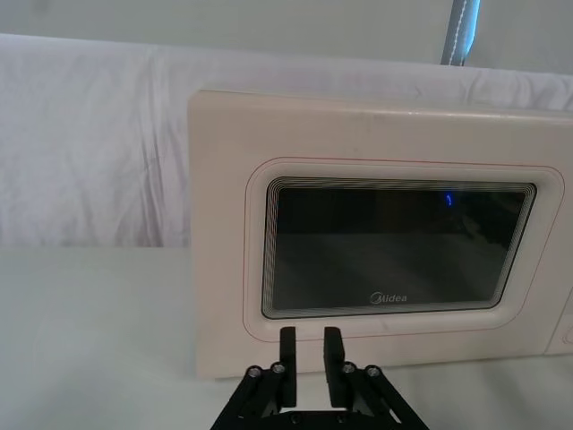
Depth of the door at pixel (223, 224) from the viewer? 0.253 m
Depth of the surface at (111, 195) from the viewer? 0.599 m
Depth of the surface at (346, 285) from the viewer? 0.302 m
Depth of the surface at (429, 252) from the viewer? 0.303 m
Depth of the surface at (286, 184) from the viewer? 0.253 m
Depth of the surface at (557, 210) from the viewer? 0.299 m
